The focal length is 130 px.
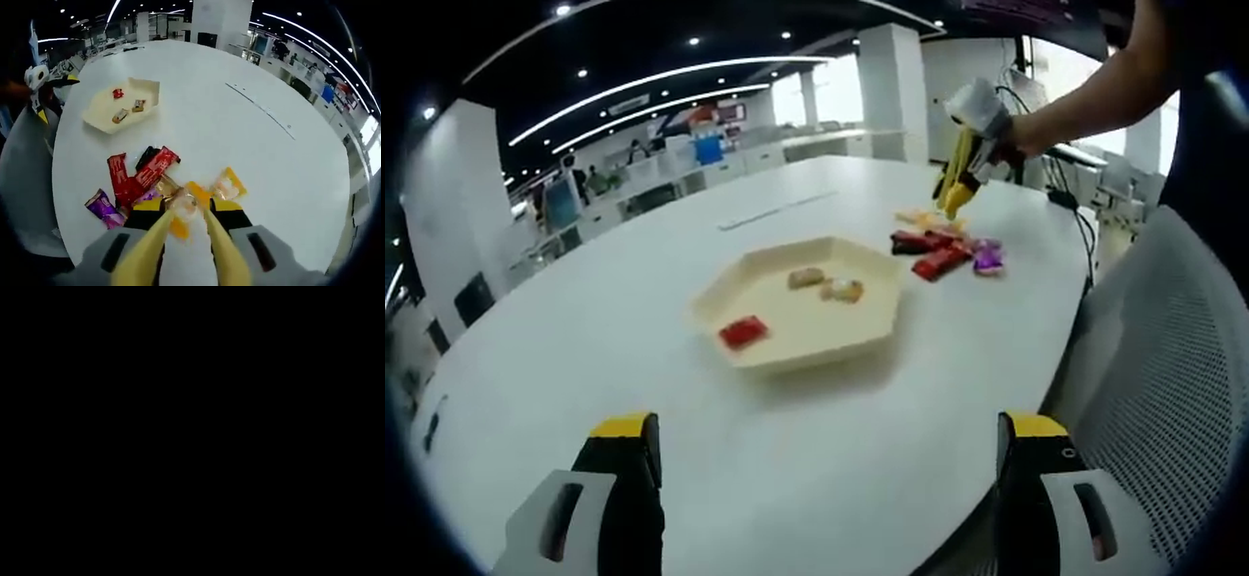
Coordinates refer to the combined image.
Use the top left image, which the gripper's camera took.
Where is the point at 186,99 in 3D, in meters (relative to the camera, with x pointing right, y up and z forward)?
(-0.008, 0.115, 0.311)

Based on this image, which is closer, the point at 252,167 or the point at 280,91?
the point at 252,167

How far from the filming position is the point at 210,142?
0.760ft

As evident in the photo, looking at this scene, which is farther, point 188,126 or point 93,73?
point 93,73

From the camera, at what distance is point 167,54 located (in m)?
0.637

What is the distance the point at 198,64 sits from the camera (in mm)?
515

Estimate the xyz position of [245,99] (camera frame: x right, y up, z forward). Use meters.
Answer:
(0.178, 0.141, 0.347)

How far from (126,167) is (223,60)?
0.781 metres

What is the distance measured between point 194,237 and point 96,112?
34.3cm

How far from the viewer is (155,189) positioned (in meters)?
0.154

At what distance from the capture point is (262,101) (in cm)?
35.8

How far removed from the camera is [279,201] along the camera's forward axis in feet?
0.535

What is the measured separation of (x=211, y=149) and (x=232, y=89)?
10.80 inches

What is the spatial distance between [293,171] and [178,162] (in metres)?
0.249

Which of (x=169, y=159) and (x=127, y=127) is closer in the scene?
(x=169, y=159)

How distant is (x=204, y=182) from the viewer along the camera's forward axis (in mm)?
183

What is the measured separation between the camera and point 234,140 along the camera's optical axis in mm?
239
